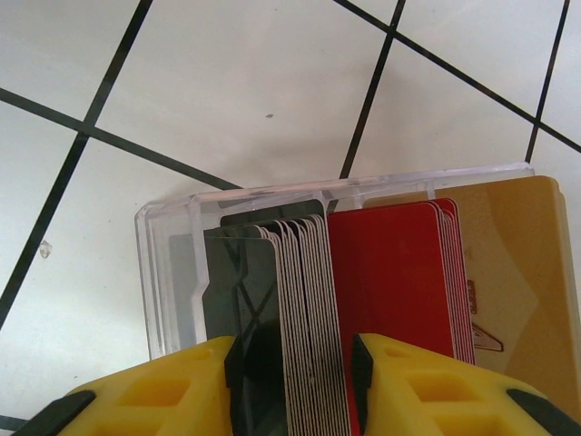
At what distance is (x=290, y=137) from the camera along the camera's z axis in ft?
0.497

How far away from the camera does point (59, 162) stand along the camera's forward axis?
0.124 meters

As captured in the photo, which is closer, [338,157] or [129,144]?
[129,144]

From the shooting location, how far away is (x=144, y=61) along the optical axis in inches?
5.30

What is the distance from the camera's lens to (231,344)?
0.085m

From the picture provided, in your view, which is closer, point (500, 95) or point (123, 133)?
point (123, 133)

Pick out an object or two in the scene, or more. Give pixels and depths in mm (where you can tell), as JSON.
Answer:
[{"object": "clear tray", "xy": [163, 227]}, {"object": "tan card", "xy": [517, 263], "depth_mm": 111}]

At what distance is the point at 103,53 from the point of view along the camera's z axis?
0.130 meters

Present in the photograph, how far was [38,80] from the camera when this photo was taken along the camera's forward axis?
12.3cm

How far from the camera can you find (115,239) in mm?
129

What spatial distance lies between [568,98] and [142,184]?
9.32 inches

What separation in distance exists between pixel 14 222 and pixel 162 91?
2.69 inches

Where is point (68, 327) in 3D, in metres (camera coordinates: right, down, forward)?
(-0.077, 0.036, 0.123)

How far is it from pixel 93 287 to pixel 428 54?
18.2 cm

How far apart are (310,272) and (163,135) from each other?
0.084 metres

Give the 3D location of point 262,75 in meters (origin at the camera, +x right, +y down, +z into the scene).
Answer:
(-0.011, -0.061, 0.149)

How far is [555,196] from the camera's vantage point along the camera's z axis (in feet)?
0.353

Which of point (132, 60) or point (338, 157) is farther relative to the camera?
point (338, 157)
